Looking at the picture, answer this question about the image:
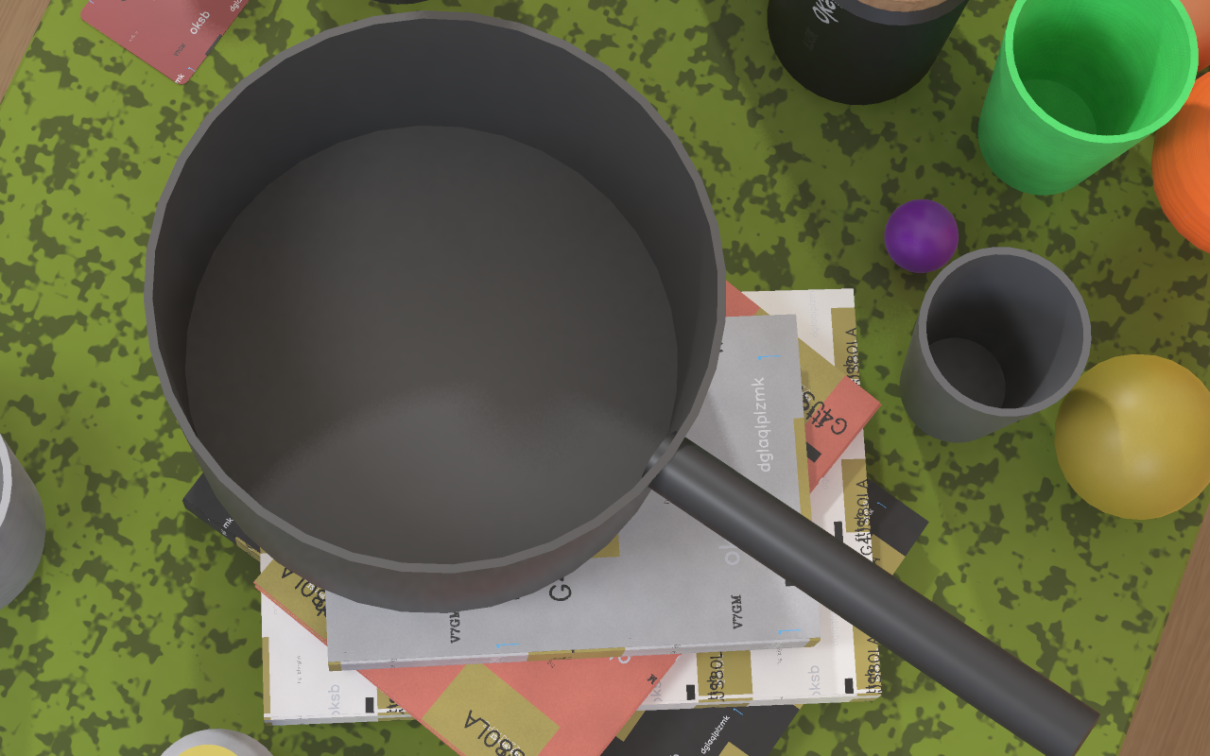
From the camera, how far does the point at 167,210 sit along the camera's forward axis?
0.963m

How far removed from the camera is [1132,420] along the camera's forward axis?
109.3cm

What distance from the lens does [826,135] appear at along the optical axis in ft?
3.867

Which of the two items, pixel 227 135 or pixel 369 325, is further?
pixel 369 325

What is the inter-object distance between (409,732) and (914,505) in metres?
0.226

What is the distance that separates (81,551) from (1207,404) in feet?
1.482

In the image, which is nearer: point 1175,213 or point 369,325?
point 369,325

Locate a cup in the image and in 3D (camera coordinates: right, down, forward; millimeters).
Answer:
(1082, 87), at (202, -123, 1180)

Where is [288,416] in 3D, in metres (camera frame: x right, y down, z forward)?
(-0.120, 0.014, 1.057)

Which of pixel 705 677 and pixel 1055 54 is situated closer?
pixel 705 677

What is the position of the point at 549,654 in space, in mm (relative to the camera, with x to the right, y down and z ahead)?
(-21, 104, 1051)

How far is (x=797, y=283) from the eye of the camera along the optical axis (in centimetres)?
116.3

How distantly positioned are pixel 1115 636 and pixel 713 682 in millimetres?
176

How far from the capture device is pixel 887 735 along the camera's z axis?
112.3 cm

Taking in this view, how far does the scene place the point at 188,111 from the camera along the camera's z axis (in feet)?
3.807

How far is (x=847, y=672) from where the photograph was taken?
3.568ft

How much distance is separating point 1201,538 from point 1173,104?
797mm

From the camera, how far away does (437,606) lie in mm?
1028
